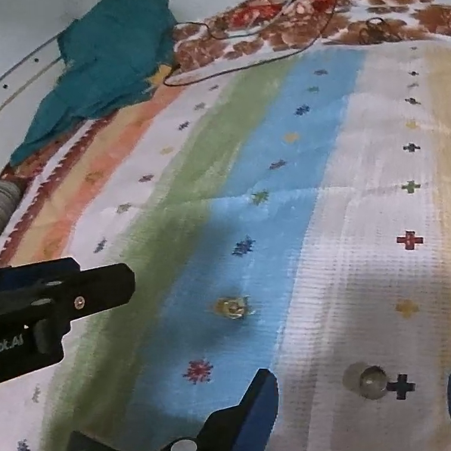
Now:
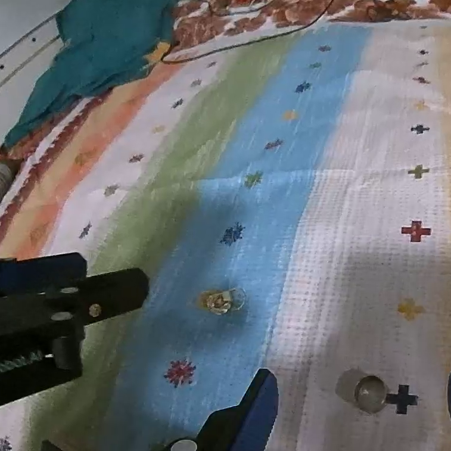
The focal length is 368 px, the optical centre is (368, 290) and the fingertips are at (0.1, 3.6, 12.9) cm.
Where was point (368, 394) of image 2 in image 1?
[371, 383]
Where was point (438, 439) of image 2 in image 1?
[435, 421]
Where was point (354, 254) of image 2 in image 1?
[355, 262]
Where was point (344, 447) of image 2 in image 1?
[350, 431]
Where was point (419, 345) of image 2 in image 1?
[416, 339]
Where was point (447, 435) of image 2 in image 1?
[443, 418]
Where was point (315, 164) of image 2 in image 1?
[317, 182]
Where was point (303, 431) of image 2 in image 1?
[314, 419]
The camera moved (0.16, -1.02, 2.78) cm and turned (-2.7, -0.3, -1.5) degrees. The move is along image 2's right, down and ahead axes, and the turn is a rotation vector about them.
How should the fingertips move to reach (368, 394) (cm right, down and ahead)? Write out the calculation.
Match in image 1: (371, 383)
Lens distortion: small
With the camera's turn undone = (371, 383) rotated by (2.7, 0.3, 1.5) degrees = (371, 365)
Parallax in y = 365 − 394 = -29 px
Pixels from centre = 365 − 290 = 75 px
Depth = (focal length × move down − pixels from centre × move ahead) / parallax = (368 × (-1.02) − 75 × 2.78) / (-29) = (-375.36 − 208.5) / (-29) = -583.86 / (-29) = 20.1 cm
Right of the camera ≈ 0.0 cm
Down from the camera ≈ 5.9 cm
From the fingertips = (right, down, depth) − fingertips = (0.0, 5.9, 20.1) − (0.1, 3.6, 12.9) = (-0.1, 2.3, 7.2) cm
Between the fingers? no
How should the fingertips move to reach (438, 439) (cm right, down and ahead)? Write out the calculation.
Match in image 1: (435, 421)
Lens distortion: too large to triangulate
Depth ≈ 17.8 cm
Right of the camera ≈ 3.6 cm
Down from the camera ≈ 7.8 cm
From the fingertips = (right, down, depth) − fingertips = (3.6, 7.8, 17.8) − (0.1, 3.6, 12.9) = (3.5, 4.2, 4.9) cm
Between the fingers? no
